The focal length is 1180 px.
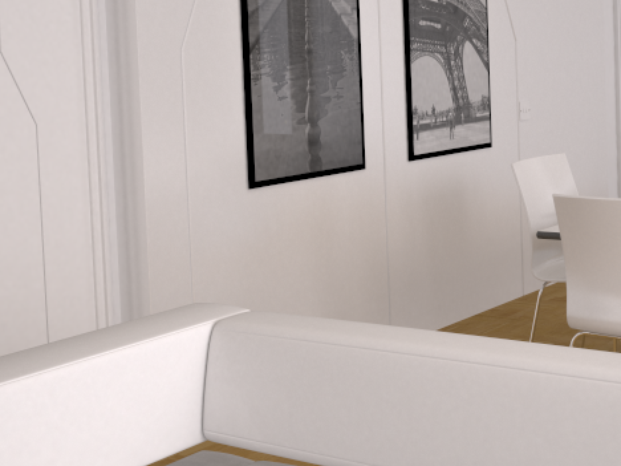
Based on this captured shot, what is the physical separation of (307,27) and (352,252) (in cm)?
106

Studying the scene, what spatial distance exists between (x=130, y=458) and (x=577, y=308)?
1.94 m

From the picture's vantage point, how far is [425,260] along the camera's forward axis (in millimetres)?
5881

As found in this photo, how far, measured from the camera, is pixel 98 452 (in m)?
2.40

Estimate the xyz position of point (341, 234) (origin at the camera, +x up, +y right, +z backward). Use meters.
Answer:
(0.00, 0.14, -5.35)

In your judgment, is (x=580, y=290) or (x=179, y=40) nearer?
(x=580, y=290)

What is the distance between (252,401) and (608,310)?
5.67ft

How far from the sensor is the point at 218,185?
15.5ft

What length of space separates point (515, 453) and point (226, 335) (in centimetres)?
74

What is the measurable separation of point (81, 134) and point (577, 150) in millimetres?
3688

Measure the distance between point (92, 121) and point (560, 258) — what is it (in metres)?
2.07

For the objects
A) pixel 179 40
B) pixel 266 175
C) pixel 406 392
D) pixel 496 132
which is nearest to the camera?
pixel 406 392

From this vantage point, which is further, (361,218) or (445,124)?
(445,124)

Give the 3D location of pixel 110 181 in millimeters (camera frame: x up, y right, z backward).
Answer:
(198, -742, -4509)

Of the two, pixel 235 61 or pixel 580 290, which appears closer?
pixel 580 290

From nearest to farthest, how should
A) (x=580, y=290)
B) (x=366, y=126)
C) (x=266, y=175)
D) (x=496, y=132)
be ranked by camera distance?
(x=580, y=290), (x=266, y=175), (x=366, y=126), (x=496, y=132)

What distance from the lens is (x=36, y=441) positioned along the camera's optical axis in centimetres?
228

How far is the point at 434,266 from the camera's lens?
19.5 ft

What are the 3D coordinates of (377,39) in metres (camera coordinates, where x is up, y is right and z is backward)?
(0.91, 0.31, -5.46)

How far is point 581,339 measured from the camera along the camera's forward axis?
18.5ft

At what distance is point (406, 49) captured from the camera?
564 centimetres

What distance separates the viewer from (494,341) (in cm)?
226

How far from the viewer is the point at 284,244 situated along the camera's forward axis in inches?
199
